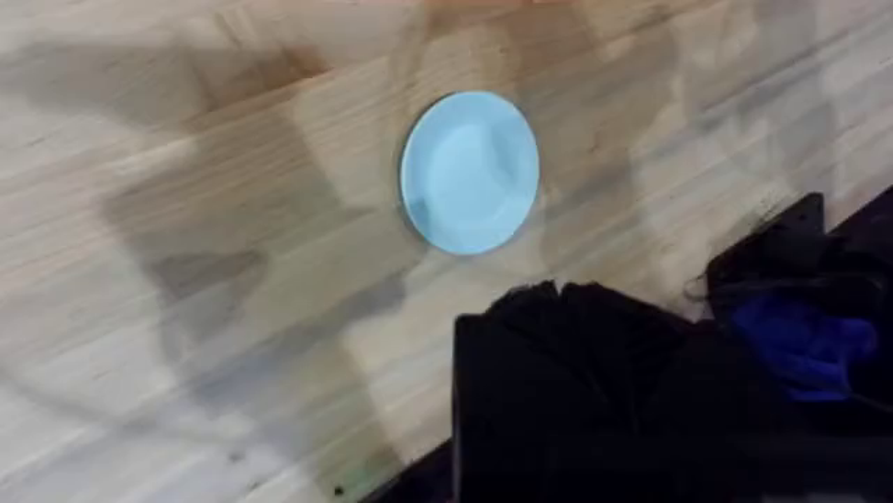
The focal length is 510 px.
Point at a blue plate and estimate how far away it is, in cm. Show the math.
Location: (469, 166)
Opposite edges: (469, 92), (469, 253)
Apparent span = 253 − 92 = 161 px
Physical span ≈ 11.4 cm
Distance from the camera = focal length × physical span ÷ apparent span = 510 × 11.4 ÷ 161 = 36.1 cm
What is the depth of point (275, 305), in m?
0.32
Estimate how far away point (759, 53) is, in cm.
50.0
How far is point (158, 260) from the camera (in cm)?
28.6
